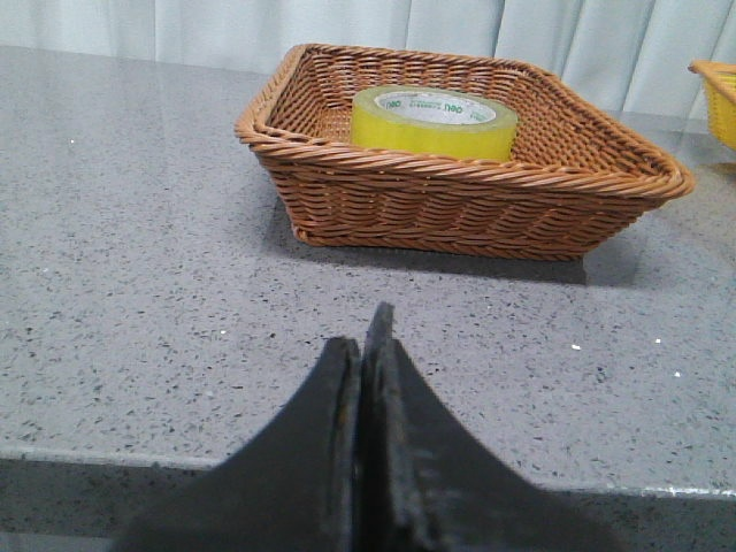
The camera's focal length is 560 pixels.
i need the depth for the grey bench at (137, 288)
Give it in centimetres. Format: JSON
Answer:
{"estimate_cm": 26.6}
i need the depth for the spot at pixel (61, 369)
Give it in centimetres. Format: JSON
Answer:
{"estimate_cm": 21.3}
Compute the depth of the brown basket at (459, 212) in camera coordinates. Give it in centimetres. Format: JSON
Answer:
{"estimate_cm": 29.5}
Which has more distance from the camera: the spot at pixel (377, 457) or the spot at pixel (465, 351)? Format: JSON
Answer:
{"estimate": "spot at pixel (465, 351)"}
What's the spatial distance between the spot at pixel (61, 369) and the brown basket at (459, 212)? Give it in centimetres. Format: JSON
Answer:
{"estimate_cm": 19.3}
Quick one: the spot at pixel (531, 207) or the spot at pixel (672, 489), which is farther out from the camera? Format: JSON
Answer:
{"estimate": "spot at pixel (531, 207)"}
